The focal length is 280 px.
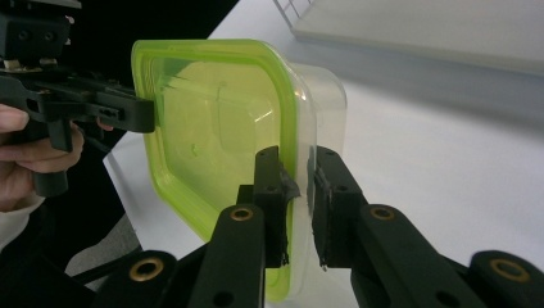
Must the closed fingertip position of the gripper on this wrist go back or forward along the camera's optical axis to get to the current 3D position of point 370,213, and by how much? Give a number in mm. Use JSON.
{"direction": "back", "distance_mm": 43}

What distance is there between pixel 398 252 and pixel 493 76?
8.32 inches

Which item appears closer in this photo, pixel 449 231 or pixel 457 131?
pixel 449 231

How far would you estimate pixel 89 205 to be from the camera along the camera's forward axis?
117.7 cm

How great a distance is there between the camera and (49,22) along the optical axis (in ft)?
0.705

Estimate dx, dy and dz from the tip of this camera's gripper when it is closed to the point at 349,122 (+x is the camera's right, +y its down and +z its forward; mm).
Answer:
(60, -34, 135)

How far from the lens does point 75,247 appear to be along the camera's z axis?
4.129 feet

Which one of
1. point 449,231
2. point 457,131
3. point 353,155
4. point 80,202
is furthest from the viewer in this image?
point 80,202

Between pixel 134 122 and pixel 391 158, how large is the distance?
0.189 meters

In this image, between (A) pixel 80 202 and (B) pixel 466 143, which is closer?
(B) pixel 466 143

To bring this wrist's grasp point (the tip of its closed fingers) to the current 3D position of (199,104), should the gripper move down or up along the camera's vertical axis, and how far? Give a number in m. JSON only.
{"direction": "up", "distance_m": 0.038}

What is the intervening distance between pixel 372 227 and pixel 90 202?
1.375m

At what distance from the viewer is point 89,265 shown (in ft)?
4.739

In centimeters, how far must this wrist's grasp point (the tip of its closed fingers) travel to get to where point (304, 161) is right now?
2.5

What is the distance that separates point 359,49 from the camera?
28.1cm

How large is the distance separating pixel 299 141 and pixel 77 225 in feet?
4.713

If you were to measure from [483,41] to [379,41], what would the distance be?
8.0 cm

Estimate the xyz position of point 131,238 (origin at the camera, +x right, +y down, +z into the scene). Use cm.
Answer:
(-74.0, 44.6, 146.6)

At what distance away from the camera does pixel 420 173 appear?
196 millimetres

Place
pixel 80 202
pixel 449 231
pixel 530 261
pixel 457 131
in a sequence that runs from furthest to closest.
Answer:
pixel 80 202 → pixel 457 131 → pixel 449 231 → pixel 530 261

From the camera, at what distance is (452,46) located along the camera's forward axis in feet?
0.695

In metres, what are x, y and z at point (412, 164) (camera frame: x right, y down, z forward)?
(0.102, 0.008, 0.201)

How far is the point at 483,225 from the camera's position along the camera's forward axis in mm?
163

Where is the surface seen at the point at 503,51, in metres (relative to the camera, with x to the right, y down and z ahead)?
(0.159, -0.070, 0.189)

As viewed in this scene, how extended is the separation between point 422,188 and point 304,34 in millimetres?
222

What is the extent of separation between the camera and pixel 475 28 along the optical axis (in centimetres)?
20.8

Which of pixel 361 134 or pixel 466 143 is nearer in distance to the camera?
pixel 466 143
